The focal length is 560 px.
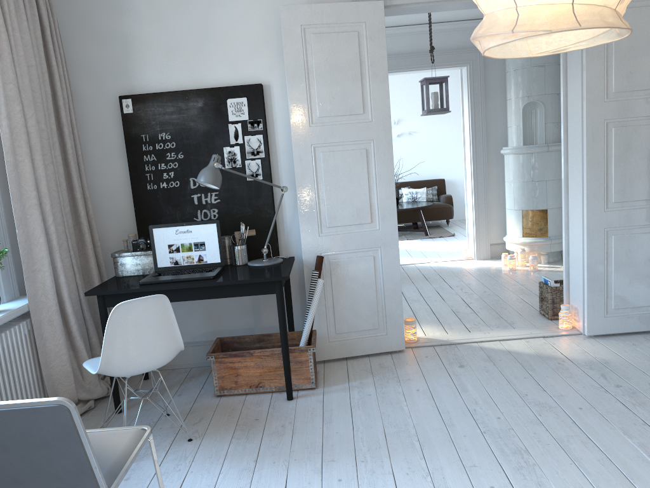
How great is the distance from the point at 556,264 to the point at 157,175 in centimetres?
458

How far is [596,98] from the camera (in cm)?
367

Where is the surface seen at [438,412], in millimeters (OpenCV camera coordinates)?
(613, 851, 3028)

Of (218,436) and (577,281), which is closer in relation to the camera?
(218,436)

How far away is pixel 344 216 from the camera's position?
3757mm

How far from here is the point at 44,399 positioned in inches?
61.8

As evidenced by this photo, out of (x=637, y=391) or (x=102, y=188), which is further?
(x=102, y=188)

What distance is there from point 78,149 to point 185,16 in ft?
3.65

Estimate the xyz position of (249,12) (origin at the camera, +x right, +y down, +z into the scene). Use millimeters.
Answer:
(-494, -1575, 3669)

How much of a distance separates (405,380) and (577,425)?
1.03 m

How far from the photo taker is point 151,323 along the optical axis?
273 cm

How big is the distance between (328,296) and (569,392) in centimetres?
158

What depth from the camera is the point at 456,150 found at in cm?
1070

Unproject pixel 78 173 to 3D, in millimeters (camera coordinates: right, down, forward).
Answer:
(-1600, -522, 3651)

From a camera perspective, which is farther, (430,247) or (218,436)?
(430,247)

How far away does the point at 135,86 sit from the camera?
375 cm

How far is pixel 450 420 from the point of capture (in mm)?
2928

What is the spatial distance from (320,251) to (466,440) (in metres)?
1.57

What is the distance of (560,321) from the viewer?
4138 millimetres

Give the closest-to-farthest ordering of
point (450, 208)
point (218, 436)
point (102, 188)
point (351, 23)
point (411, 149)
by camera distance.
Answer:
point (218, 436) < point (351, 23) < point (102, 188) < point (450, 208) < point (411, 149)

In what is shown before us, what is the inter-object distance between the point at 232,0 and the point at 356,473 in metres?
2.96

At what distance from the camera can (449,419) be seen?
2.94m

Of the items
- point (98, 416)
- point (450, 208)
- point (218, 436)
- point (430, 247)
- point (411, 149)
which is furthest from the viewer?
point (411, 149)
